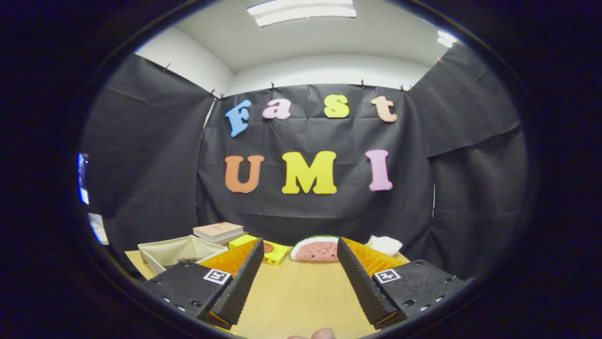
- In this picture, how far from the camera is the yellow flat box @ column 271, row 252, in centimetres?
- 60 centimetres.
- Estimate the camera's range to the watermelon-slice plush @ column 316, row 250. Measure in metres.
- 0.59 metres.
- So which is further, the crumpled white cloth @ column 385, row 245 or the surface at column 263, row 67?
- The surface at column 263, row 67.
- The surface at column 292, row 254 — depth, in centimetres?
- 60 centimetres.
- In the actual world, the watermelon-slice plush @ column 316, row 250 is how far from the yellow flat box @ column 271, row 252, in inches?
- 8 inches.
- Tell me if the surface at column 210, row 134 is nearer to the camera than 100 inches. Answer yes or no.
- Yes.
